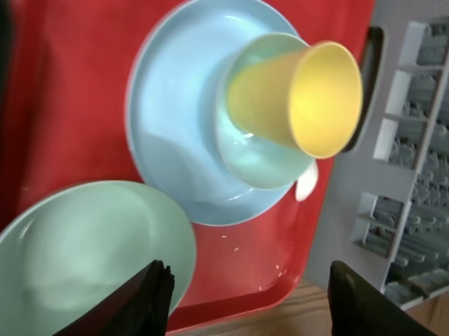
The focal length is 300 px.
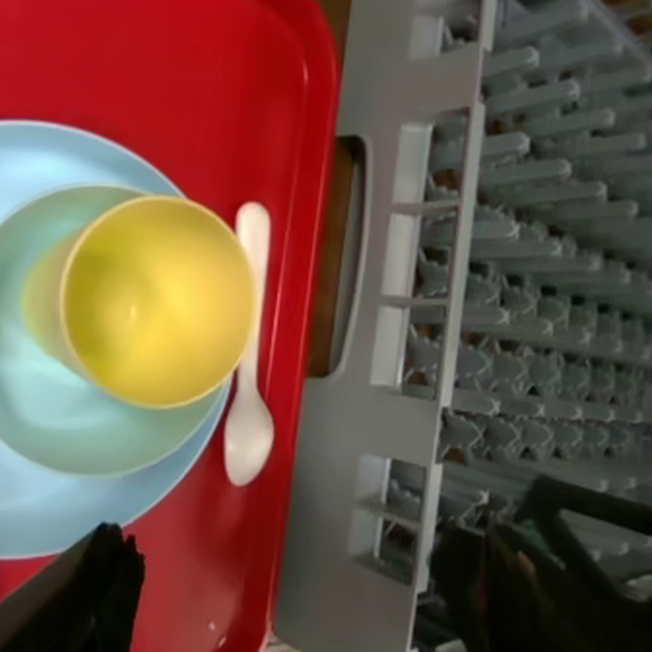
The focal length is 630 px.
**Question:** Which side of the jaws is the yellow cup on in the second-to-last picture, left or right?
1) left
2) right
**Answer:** 2)

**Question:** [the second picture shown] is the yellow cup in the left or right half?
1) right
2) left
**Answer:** 2)

